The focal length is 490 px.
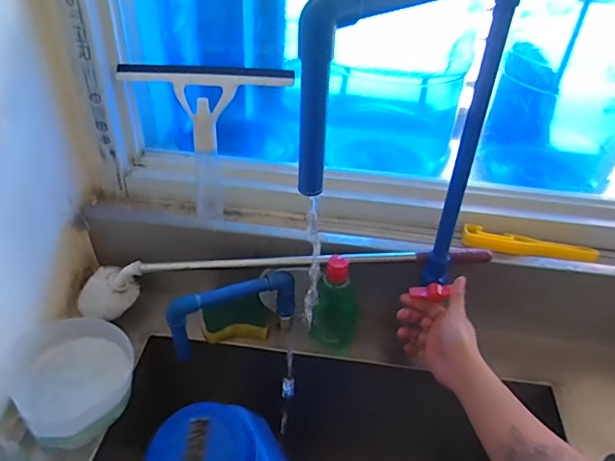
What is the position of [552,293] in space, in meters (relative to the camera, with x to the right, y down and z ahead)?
(0.410, 0.105, 0.817)

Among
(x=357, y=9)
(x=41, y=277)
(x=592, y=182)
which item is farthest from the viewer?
(x=592, y=182)

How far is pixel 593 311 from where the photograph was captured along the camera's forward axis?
790 mm

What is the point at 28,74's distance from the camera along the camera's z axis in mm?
598

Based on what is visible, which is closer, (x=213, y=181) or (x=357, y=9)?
(x=357, y=9)

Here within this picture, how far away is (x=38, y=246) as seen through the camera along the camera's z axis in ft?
2.105

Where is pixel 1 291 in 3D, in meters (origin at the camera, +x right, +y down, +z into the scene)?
(-0.356, 0.071, 0.575)

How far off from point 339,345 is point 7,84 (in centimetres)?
54.4

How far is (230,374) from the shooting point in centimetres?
91.2

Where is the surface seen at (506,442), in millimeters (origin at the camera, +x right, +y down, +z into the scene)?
(192, 204, 470)

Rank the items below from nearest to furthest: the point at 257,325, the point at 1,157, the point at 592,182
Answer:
the point at 1,157 < the point at 257,325 < the point at 592,182

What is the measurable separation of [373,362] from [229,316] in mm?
225

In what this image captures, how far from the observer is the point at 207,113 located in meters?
0.684

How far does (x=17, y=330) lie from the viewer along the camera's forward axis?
1.985 ft

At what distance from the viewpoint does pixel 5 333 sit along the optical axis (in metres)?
0.582

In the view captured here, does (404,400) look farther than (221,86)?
Yes

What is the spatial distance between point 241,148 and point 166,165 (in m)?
0.184

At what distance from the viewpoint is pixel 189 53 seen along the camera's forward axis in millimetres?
836

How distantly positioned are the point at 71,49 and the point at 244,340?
0.467 meters

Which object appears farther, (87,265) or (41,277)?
(87,265)

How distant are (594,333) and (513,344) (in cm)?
20.1

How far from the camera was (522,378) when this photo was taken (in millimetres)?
708

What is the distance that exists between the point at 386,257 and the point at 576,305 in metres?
0.366
